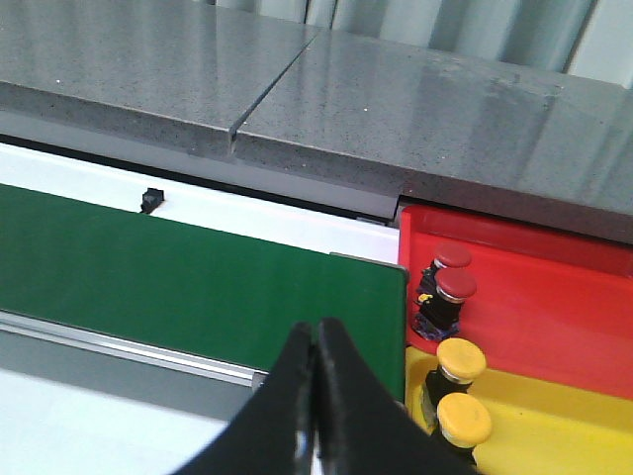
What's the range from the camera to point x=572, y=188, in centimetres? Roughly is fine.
60

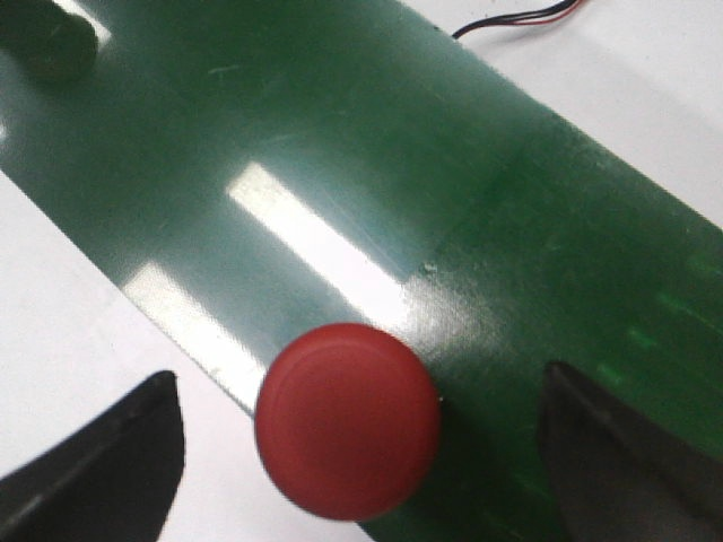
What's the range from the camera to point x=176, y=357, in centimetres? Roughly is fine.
27

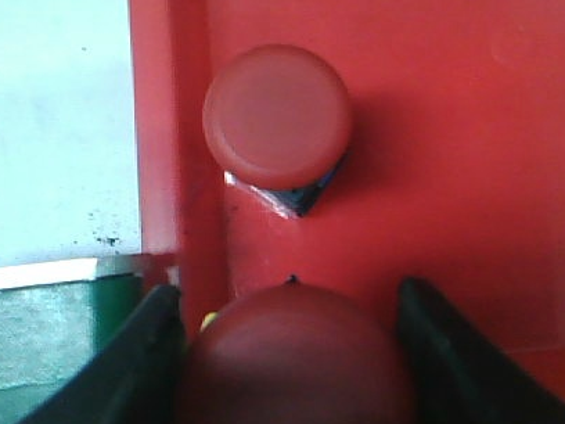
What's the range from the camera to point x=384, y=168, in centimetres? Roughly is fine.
25

